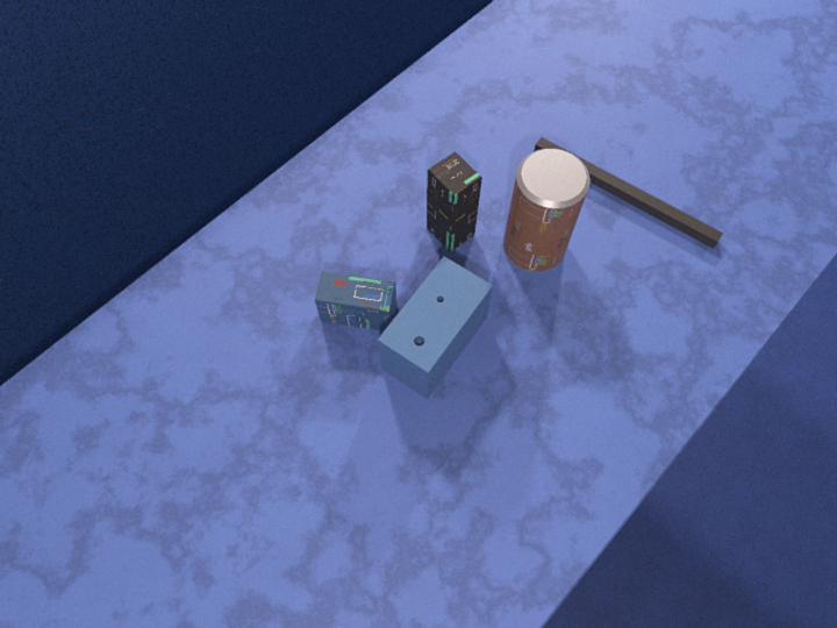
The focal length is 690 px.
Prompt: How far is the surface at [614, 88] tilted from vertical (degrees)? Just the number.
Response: 90

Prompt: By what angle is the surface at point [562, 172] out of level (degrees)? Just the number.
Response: 0

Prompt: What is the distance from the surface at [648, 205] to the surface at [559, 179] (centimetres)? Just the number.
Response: 16.9

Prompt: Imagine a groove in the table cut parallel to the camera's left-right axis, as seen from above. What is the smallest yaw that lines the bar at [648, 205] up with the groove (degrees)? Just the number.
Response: 36

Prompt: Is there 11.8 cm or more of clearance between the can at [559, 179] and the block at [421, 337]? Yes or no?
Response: no

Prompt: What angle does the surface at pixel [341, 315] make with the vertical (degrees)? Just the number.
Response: 0

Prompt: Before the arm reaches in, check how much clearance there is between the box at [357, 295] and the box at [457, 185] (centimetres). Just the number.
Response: 8.1

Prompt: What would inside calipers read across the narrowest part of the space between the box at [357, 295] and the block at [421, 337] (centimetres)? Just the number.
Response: 1.5

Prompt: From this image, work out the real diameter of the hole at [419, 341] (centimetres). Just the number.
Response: 1.0

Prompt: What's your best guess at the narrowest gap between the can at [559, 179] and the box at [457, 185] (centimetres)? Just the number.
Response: 3.0

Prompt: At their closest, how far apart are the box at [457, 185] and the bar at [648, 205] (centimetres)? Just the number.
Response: 12.5

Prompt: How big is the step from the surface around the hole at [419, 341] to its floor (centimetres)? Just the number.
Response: 1.0

